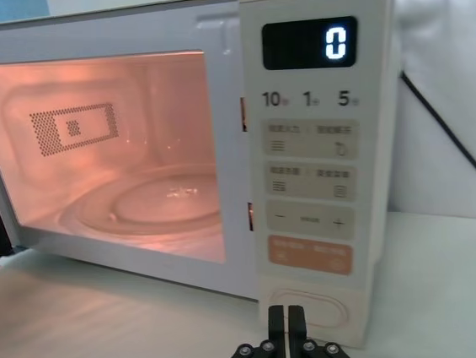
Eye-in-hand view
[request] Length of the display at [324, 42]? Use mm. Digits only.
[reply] 51
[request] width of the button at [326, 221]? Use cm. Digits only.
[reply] 2.1
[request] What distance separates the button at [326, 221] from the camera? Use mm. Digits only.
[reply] 211
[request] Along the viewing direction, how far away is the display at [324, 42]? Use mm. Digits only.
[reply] 173
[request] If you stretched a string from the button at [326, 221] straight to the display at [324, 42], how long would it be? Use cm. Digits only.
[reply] 10.3
